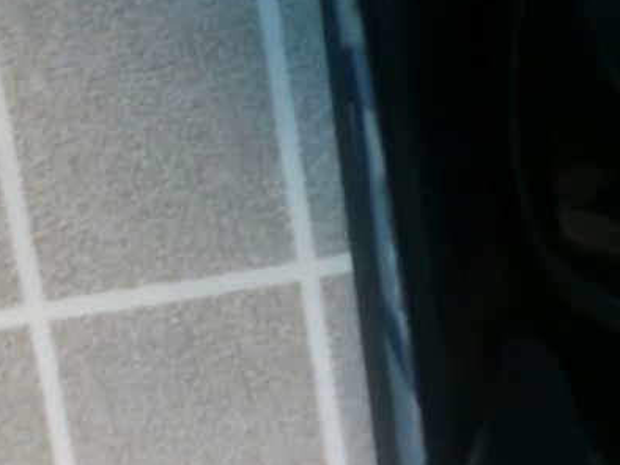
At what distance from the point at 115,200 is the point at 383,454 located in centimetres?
5.5

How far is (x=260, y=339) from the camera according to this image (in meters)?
0.15

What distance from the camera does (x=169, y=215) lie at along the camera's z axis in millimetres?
142

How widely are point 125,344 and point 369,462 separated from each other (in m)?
0.04

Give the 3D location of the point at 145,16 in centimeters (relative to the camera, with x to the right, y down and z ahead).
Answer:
(-2.4, -3.1, 13.8)

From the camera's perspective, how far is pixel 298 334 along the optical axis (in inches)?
5.77

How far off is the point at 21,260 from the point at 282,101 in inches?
1.78

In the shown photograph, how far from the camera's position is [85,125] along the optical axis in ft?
0.46

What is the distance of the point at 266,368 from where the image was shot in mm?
147

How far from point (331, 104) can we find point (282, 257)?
2.4 centimetres

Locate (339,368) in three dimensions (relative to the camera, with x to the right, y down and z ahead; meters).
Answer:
(0.005, 0.021, 0.148)

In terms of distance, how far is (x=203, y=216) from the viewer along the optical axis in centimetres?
14.3

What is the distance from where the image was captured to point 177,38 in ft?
0.46

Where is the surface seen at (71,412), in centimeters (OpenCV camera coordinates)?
(-3.6, 2.7, 14.8)

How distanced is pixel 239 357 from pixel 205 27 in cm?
5.0

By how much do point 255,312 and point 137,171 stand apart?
0.03 metres

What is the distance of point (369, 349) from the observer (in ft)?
0.46

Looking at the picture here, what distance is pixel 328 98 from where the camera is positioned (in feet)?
0.46
